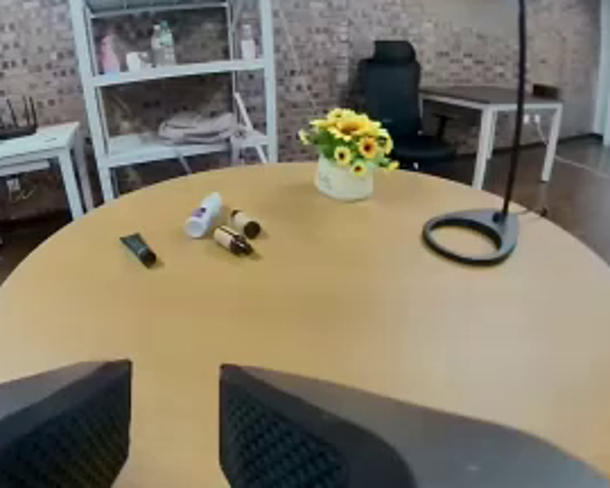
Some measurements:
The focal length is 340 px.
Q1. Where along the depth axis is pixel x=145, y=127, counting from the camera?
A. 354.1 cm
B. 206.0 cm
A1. B

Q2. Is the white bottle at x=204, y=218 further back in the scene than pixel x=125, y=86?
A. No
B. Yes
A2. A

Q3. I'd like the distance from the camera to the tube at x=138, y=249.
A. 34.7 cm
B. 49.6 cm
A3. B

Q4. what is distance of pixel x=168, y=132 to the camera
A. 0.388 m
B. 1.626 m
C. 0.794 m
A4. B

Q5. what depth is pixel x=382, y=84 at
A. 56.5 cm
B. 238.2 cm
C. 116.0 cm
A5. B

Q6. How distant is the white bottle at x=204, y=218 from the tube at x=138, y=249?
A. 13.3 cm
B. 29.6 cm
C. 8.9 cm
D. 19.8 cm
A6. A

